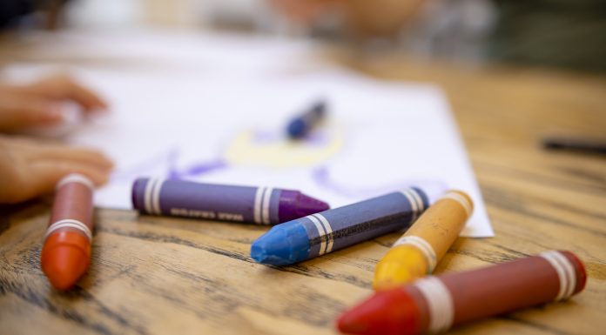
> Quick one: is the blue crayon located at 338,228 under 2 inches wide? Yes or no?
Yes.
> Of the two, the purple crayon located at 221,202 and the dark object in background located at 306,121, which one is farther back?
The dark object in background.
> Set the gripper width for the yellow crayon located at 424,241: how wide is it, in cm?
1.6 centimetres.
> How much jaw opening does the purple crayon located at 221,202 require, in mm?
14 millimetres.
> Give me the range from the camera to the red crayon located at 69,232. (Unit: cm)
23.7 centimetres.
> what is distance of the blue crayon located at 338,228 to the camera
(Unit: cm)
24.5 centimetres.
